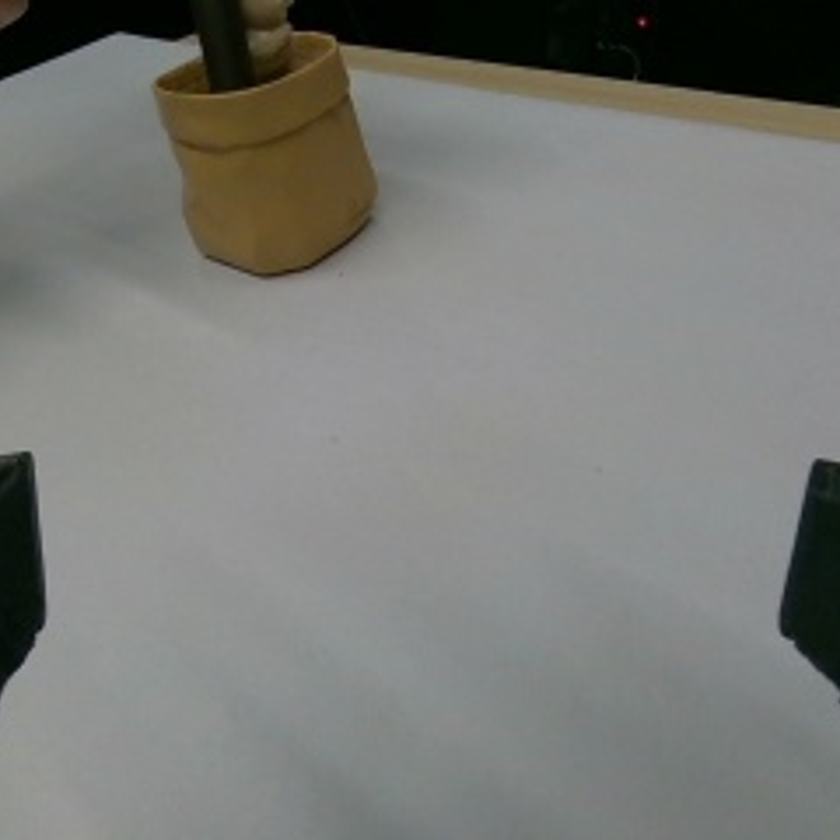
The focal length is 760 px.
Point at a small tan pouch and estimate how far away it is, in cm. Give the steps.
Pixel: (267, 141)
Edge pixels: (250, 88), (299, 267)
Size in the image = √((299 − 250)² + (267 − 88)²) = 186 px
Real size ≈ 7.3 cm
Depth = focal length × real size / size in the image = 760 × 7.3 / 186 = 29.8 cm
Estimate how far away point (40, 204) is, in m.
0.419
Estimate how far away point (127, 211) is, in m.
0.396
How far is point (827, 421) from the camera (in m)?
0.215
